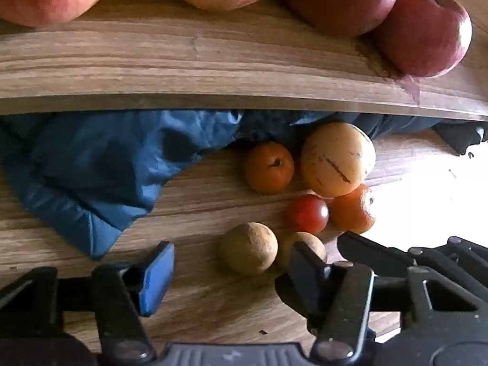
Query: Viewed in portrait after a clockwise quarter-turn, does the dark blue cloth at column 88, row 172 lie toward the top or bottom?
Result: top
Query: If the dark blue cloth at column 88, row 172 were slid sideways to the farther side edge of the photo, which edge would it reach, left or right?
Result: right
